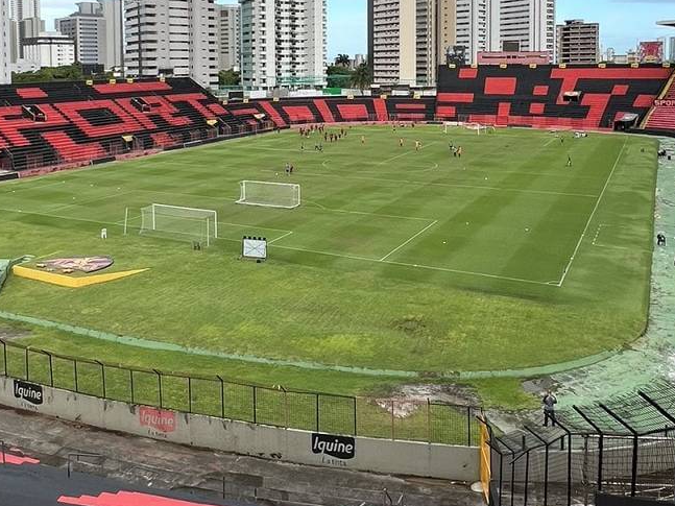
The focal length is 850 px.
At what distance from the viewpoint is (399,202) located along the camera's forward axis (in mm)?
50260

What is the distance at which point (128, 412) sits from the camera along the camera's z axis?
19746 mm

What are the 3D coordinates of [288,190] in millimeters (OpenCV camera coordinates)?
(-3085, -3904, 53100)

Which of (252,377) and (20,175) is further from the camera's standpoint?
(20,175)

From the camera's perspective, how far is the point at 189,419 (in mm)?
19247

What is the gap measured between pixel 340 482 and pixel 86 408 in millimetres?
6661

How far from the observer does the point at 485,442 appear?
1765cm

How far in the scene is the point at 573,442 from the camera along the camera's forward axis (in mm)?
17476

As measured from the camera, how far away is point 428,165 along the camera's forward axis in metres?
68.3

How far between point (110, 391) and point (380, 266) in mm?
15767

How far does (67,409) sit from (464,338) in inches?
469

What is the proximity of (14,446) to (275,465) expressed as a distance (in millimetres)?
6029

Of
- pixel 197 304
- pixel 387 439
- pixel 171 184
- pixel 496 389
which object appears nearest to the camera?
pixel 387 439

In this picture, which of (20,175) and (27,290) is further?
(20,175)

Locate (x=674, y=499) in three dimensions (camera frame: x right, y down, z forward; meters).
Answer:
(4.25, 3.12, 11.12)

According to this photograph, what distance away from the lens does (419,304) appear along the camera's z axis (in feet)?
97.0

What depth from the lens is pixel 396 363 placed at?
23.8 metres

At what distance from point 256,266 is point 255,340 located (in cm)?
951

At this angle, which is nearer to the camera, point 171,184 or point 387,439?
point 387,439

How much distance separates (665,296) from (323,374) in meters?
14.5

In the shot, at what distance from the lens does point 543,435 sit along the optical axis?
1902 centimetres

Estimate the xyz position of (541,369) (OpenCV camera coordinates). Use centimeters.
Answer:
(550, 316, 2349)

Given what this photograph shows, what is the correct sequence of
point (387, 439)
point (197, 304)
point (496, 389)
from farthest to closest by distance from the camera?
point (197, 304)
point (496, 389)
point (387, 439)
